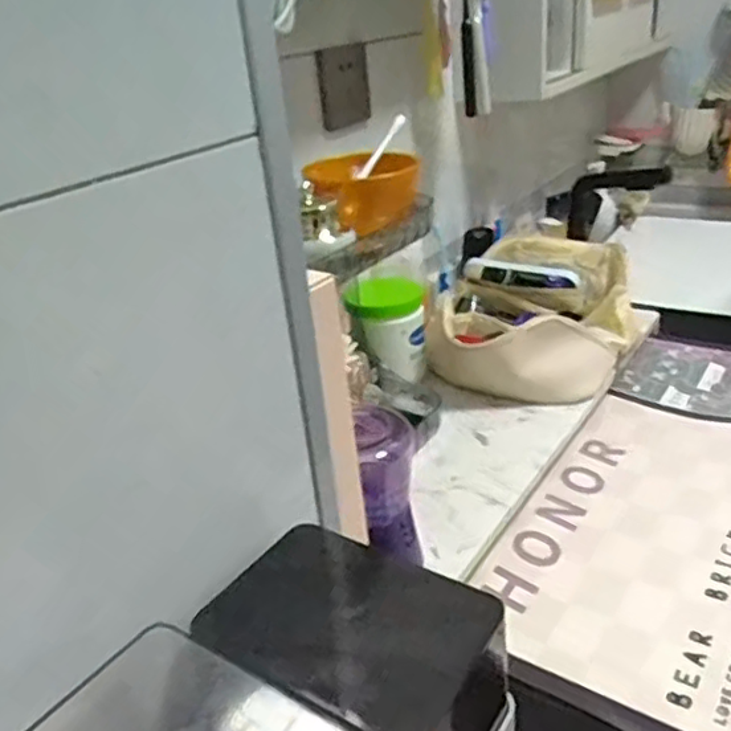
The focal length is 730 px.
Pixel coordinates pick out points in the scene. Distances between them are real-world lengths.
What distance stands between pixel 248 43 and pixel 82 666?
0.895 ft

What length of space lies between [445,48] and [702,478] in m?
0.550

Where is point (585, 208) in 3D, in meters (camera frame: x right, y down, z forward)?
(0.370, -0.263, 1.232)

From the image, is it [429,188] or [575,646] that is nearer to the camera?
[575,646]

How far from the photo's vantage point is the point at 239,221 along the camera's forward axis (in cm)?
33.0

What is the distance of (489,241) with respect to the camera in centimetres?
100.5

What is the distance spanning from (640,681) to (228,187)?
0.444m

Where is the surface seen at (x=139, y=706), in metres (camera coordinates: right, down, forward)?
(-0.099, 0.150, 0.323)

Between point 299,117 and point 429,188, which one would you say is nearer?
point 299,117

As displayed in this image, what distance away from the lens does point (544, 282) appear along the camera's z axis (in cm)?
86.9

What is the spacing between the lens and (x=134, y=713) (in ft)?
1.056

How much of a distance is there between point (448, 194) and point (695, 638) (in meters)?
0.636

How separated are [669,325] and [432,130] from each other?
41.3cm

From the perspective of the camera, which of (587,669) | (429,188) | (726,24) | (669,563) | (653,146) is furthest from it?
(653,146)

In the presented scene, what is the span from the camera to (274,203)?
0.336m

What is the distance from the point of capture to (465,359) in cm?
76.8

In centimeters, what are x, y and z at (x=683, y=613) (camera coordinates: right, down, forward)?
(24.8, 19.3, 57.2)

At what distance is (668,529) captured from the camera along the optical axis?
0.656 metres

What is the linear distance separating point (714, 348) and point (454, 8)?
1.655 feet

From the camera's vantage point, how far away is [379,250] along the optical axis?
2.002 ft

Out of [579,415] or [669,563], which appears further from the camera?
[579,415]

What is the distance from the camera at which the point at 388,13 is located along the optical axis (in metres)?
0.813

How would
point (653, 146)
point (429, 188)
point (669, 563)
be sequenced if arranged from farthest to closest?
point (653, 146), point (429, 188), point (669, 563)
